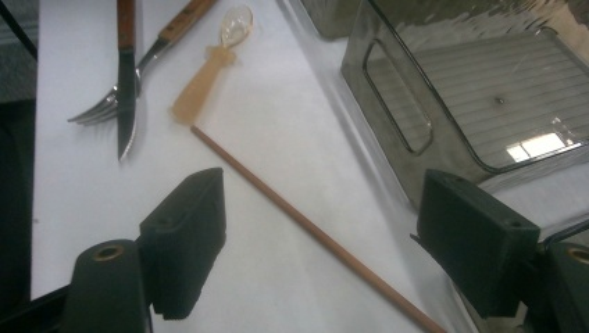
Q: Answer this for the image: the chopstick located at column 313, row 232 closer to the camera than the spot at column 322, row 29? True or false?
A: True
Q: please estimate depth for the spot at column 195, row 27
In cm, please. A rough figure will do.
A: 28 centimetres
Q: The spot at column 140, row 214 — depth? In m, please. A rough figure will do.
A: 0.20 metres
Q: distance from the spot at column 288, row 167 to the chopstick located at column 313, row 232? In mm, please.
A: 52 millimetres
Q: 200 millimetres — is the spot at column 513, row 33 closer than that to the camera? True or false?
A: False
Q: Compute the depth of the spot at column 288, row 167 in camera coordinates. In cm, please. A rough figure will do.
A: 22 centimetres
